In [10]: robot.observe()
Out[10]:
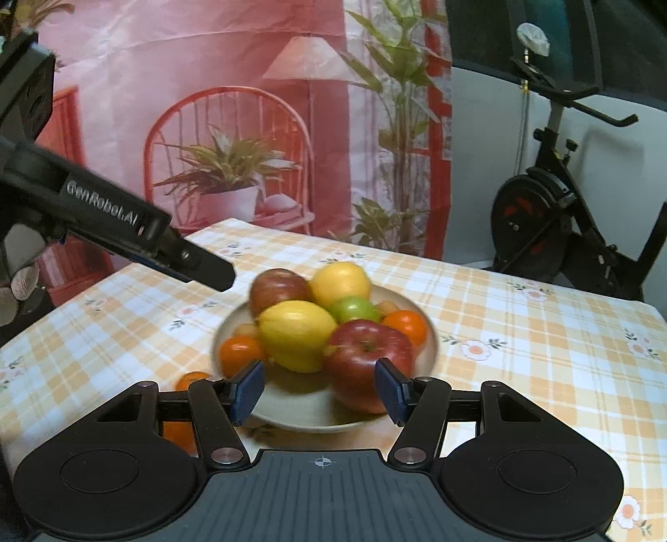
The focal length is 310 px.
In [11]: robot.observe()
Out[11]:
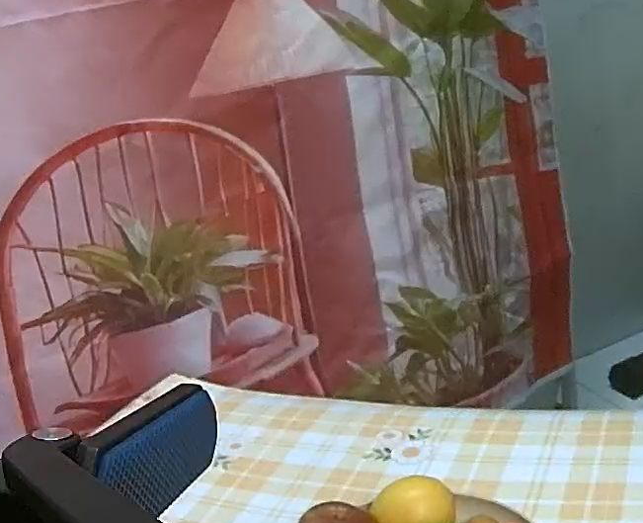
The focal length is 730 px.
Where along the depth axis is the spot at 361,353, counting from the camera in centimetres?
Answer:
109.3
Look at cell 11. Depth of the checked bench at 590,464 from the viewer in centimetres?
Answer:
58.3
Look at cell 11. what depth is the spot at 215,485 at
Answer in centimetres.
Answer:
66.8
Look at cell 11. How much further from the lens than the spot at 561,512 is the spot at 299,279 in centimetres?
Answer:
48.7
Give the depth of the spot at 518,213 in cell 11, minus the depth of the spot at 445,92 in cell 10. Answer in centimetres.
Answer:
40.0
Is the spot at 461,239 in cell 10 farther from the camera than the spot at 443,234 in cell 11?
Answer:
yes
